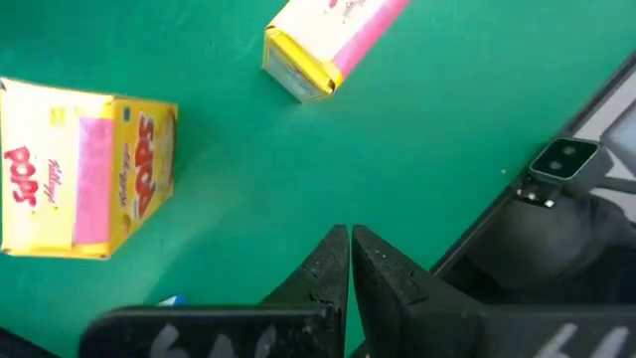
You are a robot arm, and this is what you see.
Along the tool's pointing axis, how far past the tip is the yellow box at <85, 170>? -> Approximately 1.1 in
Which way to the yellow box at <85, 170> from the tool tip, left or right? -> Left
